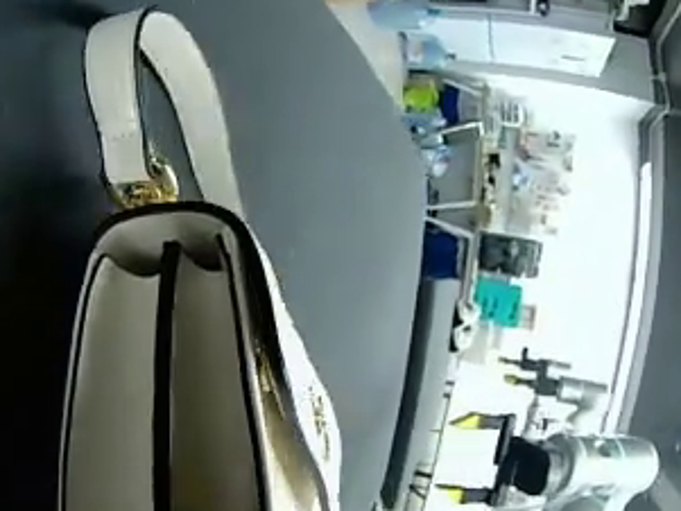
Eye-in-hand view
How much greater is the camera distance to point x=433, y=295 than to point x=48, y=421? 1.21 metres.
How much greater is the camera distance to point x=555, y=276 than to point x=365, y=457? 4.36 metres.
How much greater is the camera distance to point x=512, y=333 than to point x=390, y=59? 0.94 metres.
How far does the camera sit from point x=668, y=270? 4.37 metres.
